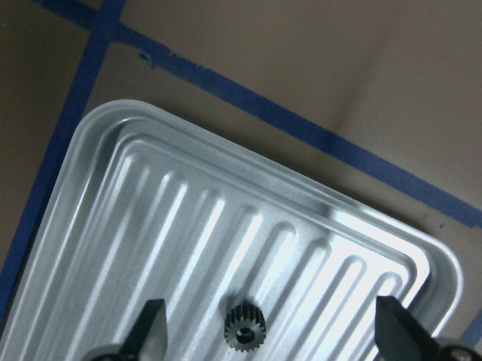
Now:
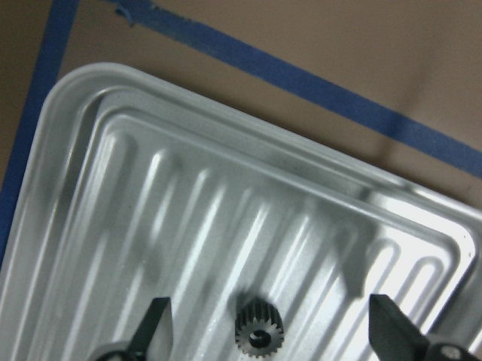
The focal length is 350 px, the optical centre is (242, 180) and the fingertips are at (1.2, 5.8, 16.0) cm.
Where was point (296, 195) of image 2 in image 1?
[282, 215]
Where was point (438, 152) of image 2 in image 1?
[401, 185]
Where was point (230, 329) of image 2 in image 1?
[220, 327]
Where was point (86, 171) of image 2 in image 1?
[106, 185]
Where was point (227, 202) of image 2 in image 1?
[224, 218]
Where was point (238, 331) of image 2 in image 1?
[227, 328]
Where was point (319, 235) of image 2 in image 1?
[300, 249]
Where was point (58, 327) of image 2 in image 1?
[69, 319]
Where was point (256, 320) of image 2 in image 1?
[243, 319]
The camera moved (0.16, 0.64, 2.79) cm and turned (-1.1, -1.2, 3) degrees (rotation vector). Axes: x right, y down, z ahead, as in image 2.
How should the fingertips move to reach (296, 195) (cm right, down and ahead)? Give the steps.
In image 1: (282, 215)
Lens distortion: small
Without the rotation = (282, 215) rotated by (1.1, 1.2, -3) degrees = (291, 206)
Parallax in y = 206 - 195 = 11 px
Pixels from centre = 206 - 180 = 26 px
Depth = (focal length * move down - pixels from centre * move ahead) / parallax = (350 * 0.64 - 26 * 2.79) / 11 = (224 - 72.54) / 11 = 151.46 / 11 = 13.8 cm
Right of the camera = (x - centre x) * depth / focal length = (296 - 242) * 13.8 / 350 = 2.1 cm
Down from the camera = (y - centre y) * depth / focal length = (195 - 180) * 13.8 / 350 = 0.6 cm
From the fingertips = (right, down, depth) - fingertips = (2.1, 0.6, 13.8) - (1.2, 5.8, 16.0) = (0.9, -5.2, -2.2) cm
Between the fingers? no
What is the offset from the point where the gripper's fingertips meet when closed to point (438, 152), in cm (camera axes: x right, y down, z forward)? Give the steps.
In image 1: (401, 185)
Lens distortion: small
Without the rotation = (401, 185) rotated by (1.1, 1.2, -3) degrees = (410, 170)
Parallax in x = 410 - 438 = -28 px
Pixels from centre = 410 - 242 = 168 px
Depth = (focal length * move right - pixels from centre * move ahead) / parallax = (350 * 0.16 - 168 * 2.79) / (-28) = (56 - 468.72) / (-28) = -412.72 / (-28) = 14.7 cm
Right of the camera = (x - centre x) * depth / focal length = (438 - 242) * 14.7 / 350 = 8.2 cm
Down from the camera = (y - centre y) * depth / focal length = (152 - 180) * 14.7 / 350 = -1.2 cm
From the fingertips = (right, down, depth) - fingertips = (8.2, -1.2, 14.7) - (1.2, 5.8, 16.0) = (7.0, -7.0, -1.3) cm
Between the fingers? no
